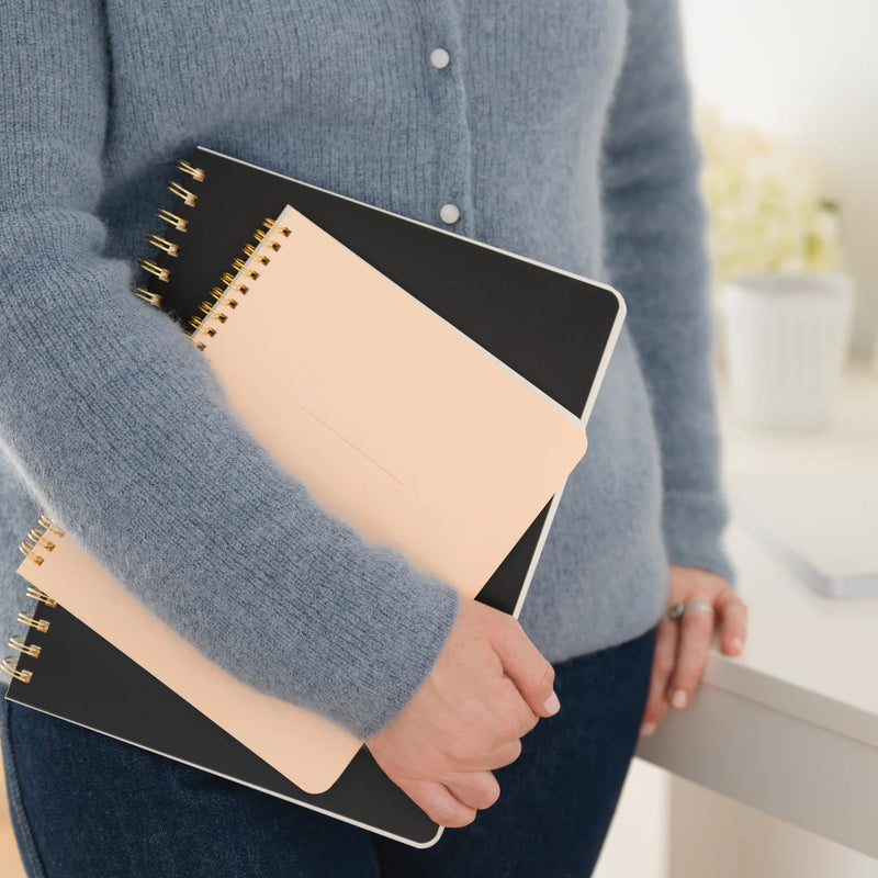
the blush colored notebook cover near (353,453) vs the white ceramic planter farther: the white ceramic planter
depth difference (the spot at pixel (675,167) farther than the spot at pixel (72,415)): 29.4 centimetres
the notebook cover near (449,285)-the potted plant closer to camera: the notebook cover
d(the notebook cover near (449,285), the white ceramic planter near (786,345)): 64.0 centimetres
